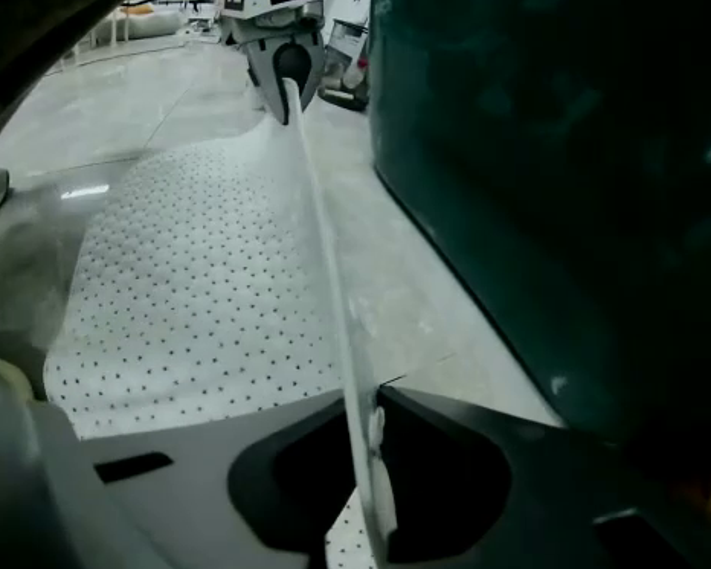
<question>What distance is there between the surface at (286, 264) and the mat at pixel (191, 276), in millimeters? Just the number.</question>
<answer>102</answer>
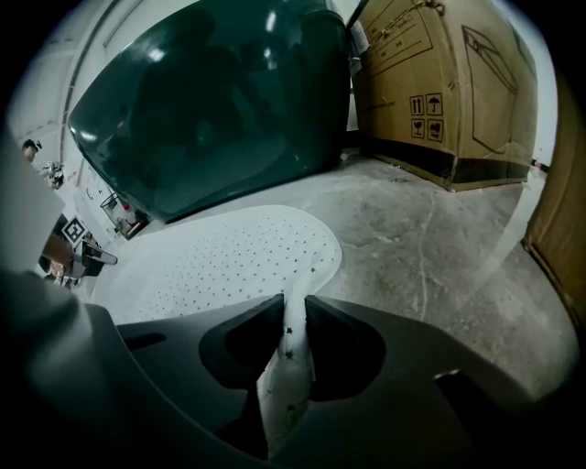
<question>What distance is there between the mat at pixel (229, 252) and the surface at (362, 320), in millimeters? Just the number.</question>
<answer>160</answer>
